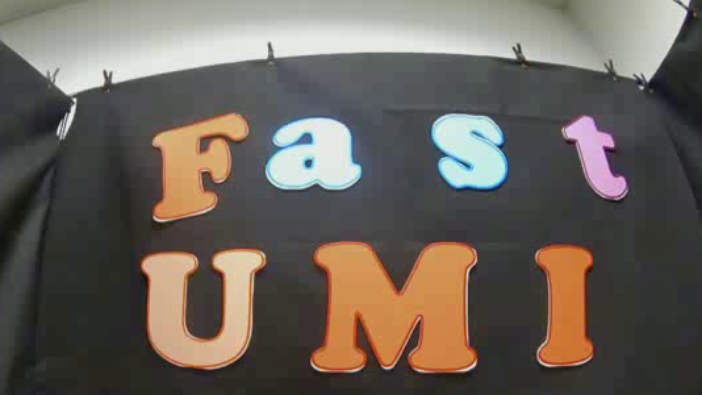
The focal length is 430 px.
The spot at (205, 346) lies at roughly 77.8 cm from the camera.
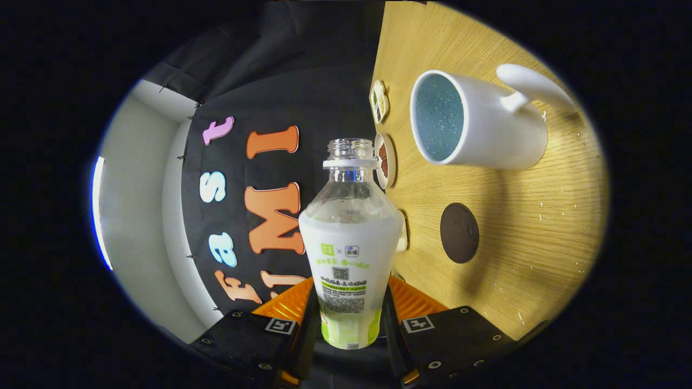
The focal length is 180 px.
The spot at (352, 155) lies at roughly 9.2 cm from the camera.
